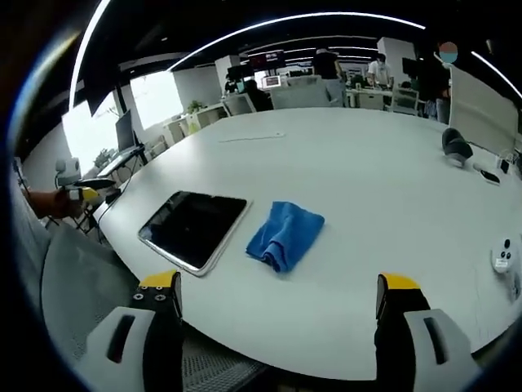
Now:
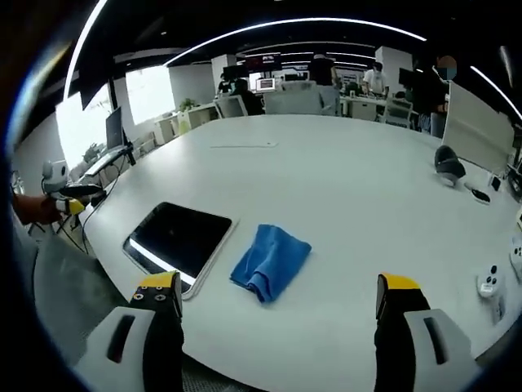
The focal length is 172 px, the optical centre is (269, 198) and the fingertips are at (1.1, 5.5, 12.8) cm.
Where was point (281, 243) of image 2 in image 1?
[295, 216]
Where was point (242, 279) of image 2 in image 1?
[258, 252]
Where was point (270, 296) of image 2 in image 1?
[286, 266]
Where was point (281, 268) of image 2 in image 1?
[296, 239]
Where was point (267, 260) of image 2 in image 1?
[283, 230]
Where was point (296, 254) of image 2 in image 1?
[310, 226]
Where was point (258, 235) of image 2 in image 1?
[272, 211]
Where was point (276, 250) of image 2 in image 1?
[290, 222]
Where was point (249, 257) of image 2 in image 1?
[264, 231]
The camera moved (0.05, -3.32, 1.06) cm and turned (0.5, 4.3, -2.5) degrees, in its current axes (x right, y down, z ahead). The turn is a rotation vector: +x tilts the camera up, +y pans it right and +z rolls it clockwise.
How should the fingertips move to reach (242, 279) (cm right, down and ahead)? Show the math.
In image 1: (258, 252)
Lens distortion: too large to triangulate
Estimated depth ≈ 20.2 cm
Right of the camera ≈ -3.5 cm
Down from the camera ≈ 10.4 cm
Offset = (right, down, depth) - fingertips = (-3.5, 10.4, 20.2) - (1.1, 5.5, 12.8) = (-4.6, 4.9, 7.4) cm
Between the fingers? no
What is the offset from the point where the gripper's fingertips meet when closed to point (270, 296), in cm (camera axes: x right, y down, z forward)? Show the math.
In image 1: (286, 266)
Lens distortion: too large to triangulate
Estimated depth ≈ 17.8 cm
Right of the camera ≈ 0.1 cm
Down from the camera ≈ 11.5 cm
Offset = (right, down, depth) - fingertips = (0.1, 11.5, 17.8) - (1.1, 5.5, 12.8) = (-1.0, 6.0, 5.0) cm
Between the fingers? no
